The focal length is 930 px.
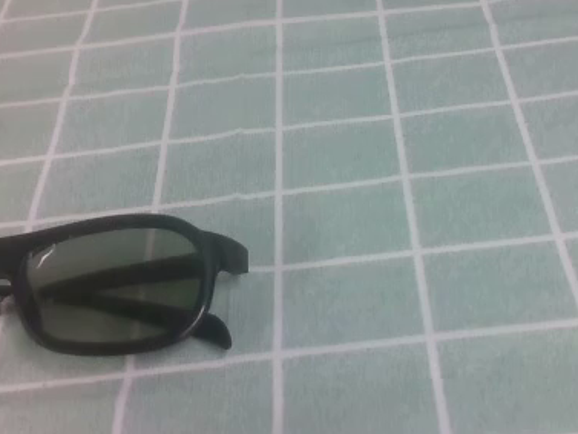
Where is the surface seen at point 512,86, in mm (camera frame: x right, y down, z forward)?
(94, -55, 385)

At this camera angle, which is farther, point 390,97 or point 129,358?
point 390,97

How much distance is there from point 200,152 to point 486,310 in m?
0.14

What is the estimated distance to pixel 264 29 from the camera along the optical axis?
45.2cm

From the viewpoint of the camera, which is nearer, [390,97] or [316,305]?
[316,305]

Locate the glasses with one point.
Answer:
(114,286)

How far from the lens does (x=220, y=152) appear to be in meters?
0.38

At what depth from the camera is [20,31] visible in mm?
489

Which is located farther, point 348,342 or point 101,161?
point 101,161

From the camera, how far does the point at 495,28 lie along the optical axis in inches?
16.55

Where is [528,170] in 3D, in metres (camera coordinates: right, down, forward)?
(0.089, -0.017, 0.344)

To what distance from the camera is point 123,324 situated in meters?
0.31

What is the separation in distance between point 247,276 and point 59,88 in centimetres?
16.9

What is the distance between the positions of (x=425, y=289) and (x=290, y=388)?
0.06 m

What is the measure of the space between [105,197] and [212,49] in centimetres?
10.8

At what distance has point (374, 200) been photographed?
0.34 meters

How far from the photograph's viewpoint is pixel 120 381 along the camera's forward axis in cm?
29.6

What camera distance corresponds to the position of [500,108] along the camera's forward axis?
37.6 centimetres
